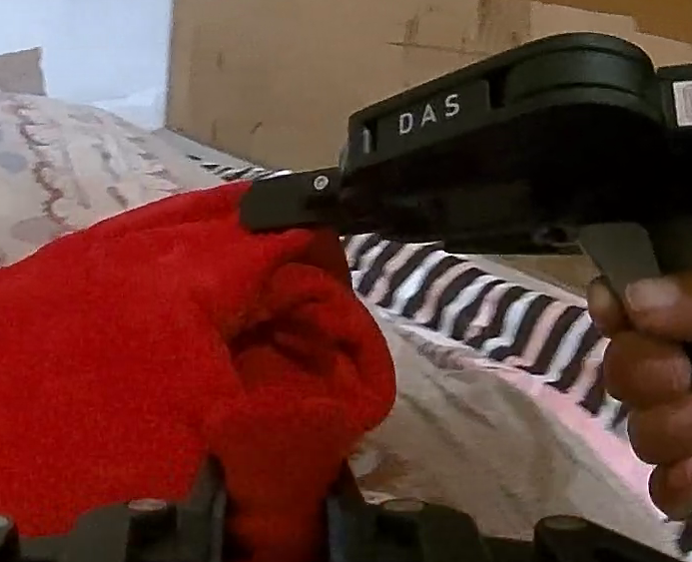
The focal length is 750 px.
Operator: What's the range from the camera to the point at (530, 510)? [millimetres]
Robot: around 313 mm
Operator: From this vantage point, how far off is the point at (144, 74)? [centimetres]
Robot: around 157.0 cm
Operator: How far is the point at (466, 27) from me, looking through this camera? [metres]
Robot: around 0.946 m
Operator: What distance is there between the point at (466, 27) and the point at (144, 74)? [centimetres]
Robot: around 88.2 cm
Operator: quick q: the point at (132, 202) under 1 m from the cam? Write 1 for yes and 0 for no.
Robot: 1
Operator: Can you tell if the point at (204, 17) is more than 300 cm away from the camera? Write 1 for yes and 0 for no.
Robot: 0
